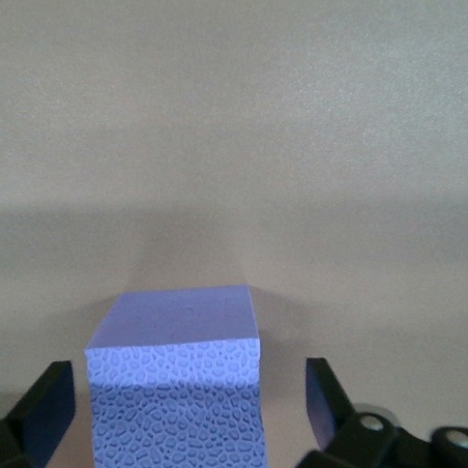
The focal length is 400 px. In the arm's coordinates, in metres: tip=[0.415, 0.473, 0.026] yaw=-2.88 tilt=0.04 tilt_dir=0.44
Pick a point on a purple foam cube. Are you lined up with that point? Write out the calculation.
Purple foam cube: at (174, 354)
Spot straight below the gripper: (190, 367)
Gap right in the image ~ -0.001 m
Gap up in the image ~ 0.021 m
Image right, in the arm's axes = (cos(yaw), sin(yaw)) = (cos(-2.88), sin(-2.88)) = (-0.966, -0.259)
Image up, in the arm's axes = (-sin(yaw), cos(yaw)) = (0.259, -0.966)
Move = gap right * image right + gap up * image up = -0.001 * (-0.966, -0.259) + 0.021 * (0.259, -0.966) = (0.006, -0.020) m
New position = tip + move = (0.415, 0.473) + (0.006, -0.020) = (0.421, 0.453) m
Length of the move = sqrt(0.006**2 + (-0.020)**2) = 0.021 m
Lined up (within 0.02 m)? 0.021 >= 0.02, so no
